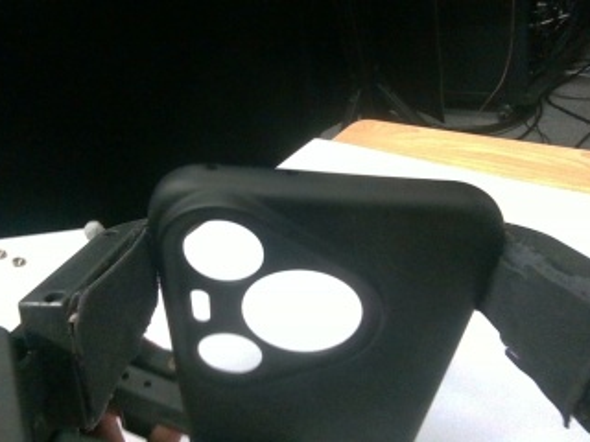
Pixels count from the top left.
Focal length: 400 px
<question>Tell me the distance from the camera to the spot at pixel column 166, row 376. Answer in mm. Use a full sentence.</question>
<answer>In camera coordinates, the spot at pixel column 166, row 376 has a depth of 163 mm.</answer>
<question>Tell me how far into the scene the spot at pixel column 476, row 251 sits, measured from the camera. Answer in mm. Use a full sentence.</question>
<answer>Looking through the camera, the spot at pixel column 476, row 251 is about 85 mm away.</answer>
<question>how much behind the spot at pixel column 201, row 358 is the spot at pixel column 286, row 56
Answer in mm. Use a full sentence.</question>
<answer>Relative to the camera, the spot at pixel column 286, row 56 is deeper than the spot at pixel column 201, row 358 by 1234 mm.</answer>
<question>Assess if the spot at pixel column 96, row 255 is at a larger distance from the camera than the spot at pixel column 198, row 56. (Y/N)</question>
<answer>N</answer>
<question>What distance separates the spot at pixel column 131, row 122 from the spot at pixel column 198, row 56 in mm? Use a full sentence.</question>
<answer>The actual distance between the spot at pixel column 131, row 122 and the spot at pixel column 198, row 56 is close to 269 mm.</answer>
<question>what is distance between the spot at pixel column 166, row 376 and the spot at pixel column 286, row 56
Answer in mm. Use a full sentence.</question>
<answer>The real-world distance between the spot at pixel column 166, row 376 and the spot at pixel column 286, row 56 is approximately 1317 mm.</answer>
